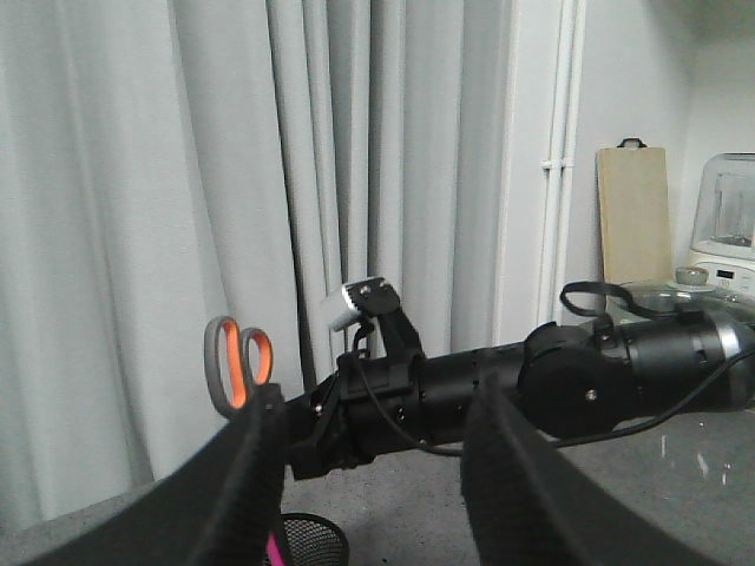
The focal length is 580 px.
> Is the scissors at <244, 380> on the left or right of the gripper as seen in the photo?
left
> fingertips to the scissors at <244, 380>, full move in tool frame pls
8.1cm to the left / 12.9cm down / 22.3cm forward
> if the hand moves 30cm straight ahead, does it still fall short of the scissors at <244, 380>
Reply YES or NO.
NO
